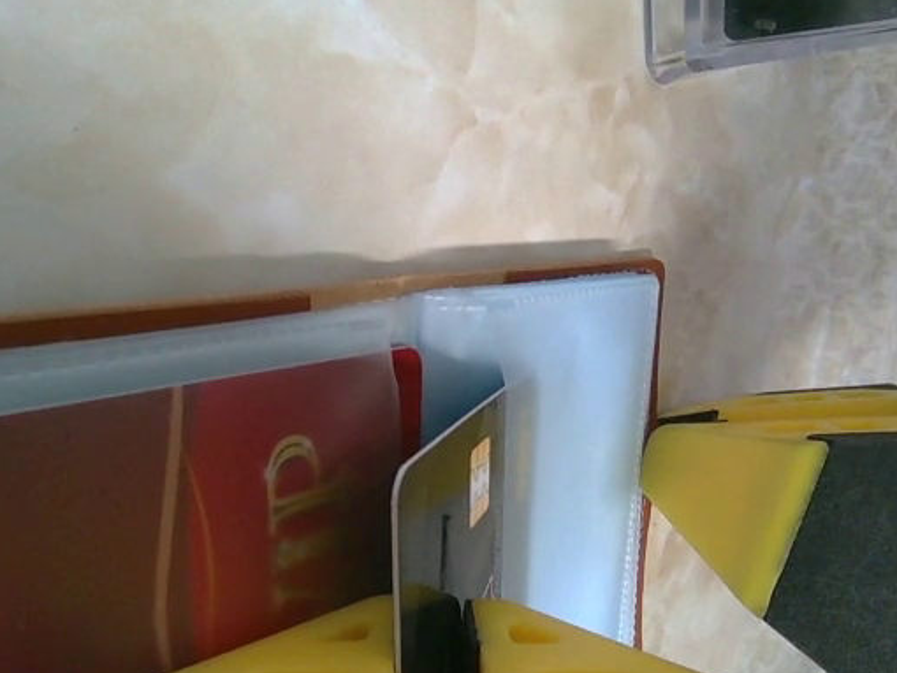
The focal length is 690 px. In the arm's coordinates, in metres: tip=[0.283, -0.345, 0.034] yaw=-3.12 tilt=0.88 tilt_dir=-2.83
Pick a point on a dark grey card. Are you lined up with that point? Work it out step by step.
Dark grey card: at (456, 496)
Going straight down, the gripper lands at: (441, 630)
Gap right in the picture ≈ 0.002 m
Gap up in the picture ≈ 0.019 m
Picture right, in the arm's axes = (cos(yaw), sin(yaw)) = (cos(-3.12), sin(-3.12)) = (-1.000, -0.022)
Picture up, in the arm's axes = (-sin(yaw), cos(yaw)) = (0.022, -1.000)
Move = gap right · picture right + gap up · picture up = 0.002 · (-1.000, -0.022) + 0.019 · (0.022, -1.000) = (-0.002, -0.019) m
Goal = tip + move = (0.283, -0.345) + (-0.002, -0.019) = (0.281, -0.364) m
Length of the move = √((-0.002)² + (-0.019)²) = 0.019 m
Lined up (within 0.02 m)? 0.019 < 0.02, so yes
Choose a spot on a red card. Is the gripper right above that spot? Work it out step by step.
Red card: at (183, 549)
Going straight down, the gripper lands at: (441, 630)
Gap right in the picture ≈ -0.032 m
Gap up in the picture ≈ 0.022 m
Picture right, in the arm's axes = (cos(yaw), sin(yaw)) = (cos(-3.12), sin(-3.12)) = (-1.000, -0.022)
Picture up, in the arm's axes = (-sin(yaw), cos(yaw)) = (0.022, -1.000)
Move = gap right · picture right + gap up · picture up = -0.032 · (-1.000, -0.022) + 0.022 · (0.022, -1.000) = (0.032, -0.021) m
Goal = tip + move = (0.283, -0.345) + (0.032, -0.021) = (0.315, -0.366) m
Length of the move = √(0.032² + (-0.021)²) = 0.038 m
Lined up (within 0.02 m)? 0.038 ≥ 0.02, so no
